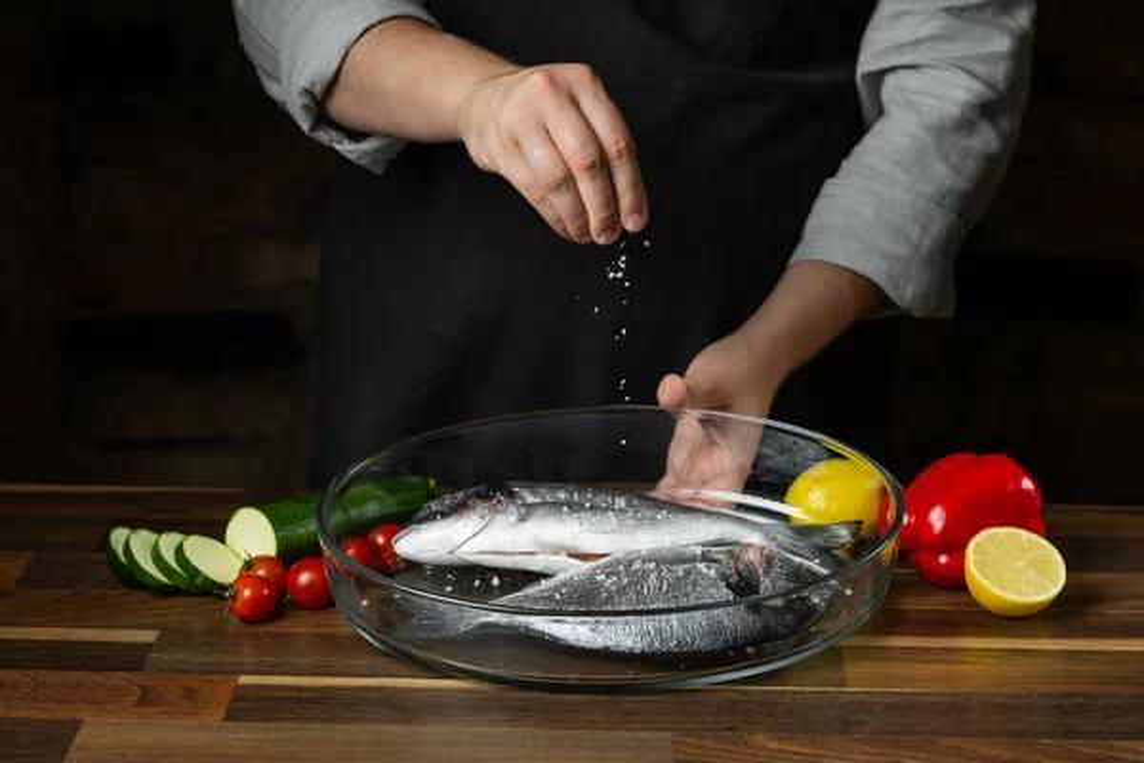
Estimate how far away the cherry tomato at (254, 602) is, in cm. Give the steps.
Endpoints: (229, 598), (279, 598)
Physical span ~ 3.1 cm
Apparent span = 279 - 229 = 50 px
Focal length ~ 2500 px
Distance = focal length * physical span / apparent span = 2500 * 3.1 / 50 = 155.0 cm
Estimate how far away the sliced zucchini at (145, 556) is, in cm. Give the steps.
Endpoints: (136, 528), (159, 591)
Physical span ~ 4.2 cm
Apparent span = sqrt((159 - 136)**2 + (591 - 528)**2) = 67 px
Distance = focal length * physical span / apparent span = 2500 * 4.2 / 67 = 156.7 cm
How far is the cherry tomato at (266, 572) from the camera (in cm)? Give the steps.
Endpoints: (246, 563), (286, 589)
Physical span ~ 3.0 cm
Apparent span = sqrt((286 - 246)**2 + (589 - 563)**2) = 48 px
Distance = focal length * physical span / apparent span = 2500 * 3.0 / 48 = 156.2 cm
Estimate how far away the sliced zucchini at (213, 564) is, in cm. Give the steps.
Endpoints: (179, 543), (233, 582)
Physical span ~ 4.2 cm
Apparent span = sqrt((233 - 179)**2 + (582 - 543)**2) = 67 px
Distance = focal length * physical span / apparent span = 2500 * 4.2 / 67 = 156.7 cm
